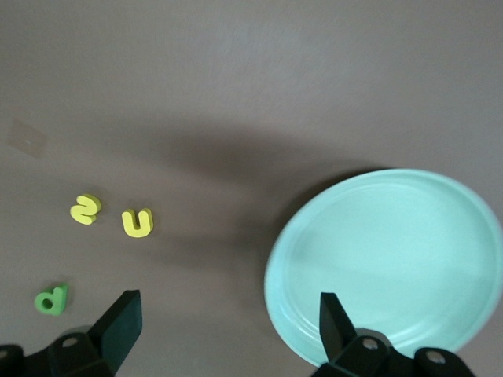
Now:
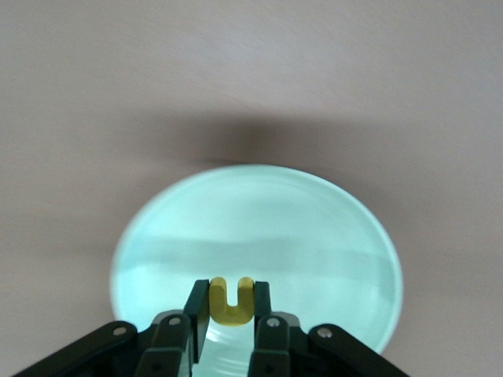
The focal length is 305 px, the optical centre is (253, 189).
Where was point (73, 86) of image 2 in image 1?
[265, 82]
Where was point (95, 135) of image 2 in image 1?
[271, 125]
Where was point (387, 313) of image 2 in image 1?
[478, 303]
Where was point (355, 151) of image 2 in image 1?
[474, 170]
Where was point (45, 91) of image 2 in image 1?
[241, 82]
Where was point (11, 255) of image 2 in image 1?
[162, 217]
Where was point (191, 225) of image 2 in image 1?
[333, 210]
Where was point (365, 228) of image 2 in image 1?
[474, 231]
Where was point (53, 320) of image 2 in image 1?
[180, 281]
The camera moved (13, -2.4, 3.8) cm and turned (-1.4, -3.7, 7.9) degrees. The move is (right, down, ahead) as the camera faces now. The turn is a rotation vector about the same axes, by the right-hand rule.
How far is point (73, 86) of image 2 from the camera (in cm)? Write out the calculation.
Same point in image 1: (265, 82)
Lens distortion: small
Corrected for the turn = (265, 82) rotated by (1.4, 3.7, -7.9) degrees = (269, 71)
Shift in x = 269 - 73 = 196 px
Pixels from centre = 269 - 253 = 16 px
Depth = (focal length × move right - pixels from centre × move ahead) / shift = (305 × 13 - 16 × 3.8) / 196 = (3965 - 60.8) / 196 = 3904.2 / 196 = 19.9 cm
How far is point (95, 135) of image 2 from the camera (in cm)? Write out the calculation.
Same point in image 1: (271, 125)
Lens distortion: small
Corrected for the turn = (271, 125) rotated by (1.4, 3.7, -7.9) degrees = (281, 114)
Shift in x = 281 - 95 = 186 px
Pixels from centre = 281 - 253 = 28 px
Depth = (focal length × move right - pixels from centre × move ahead) / shift = (305 × 13 - 28 × 3.8) / 186 = (3965 - 106.4) / 186 = 3858.6 / 186 = 20.7 cm
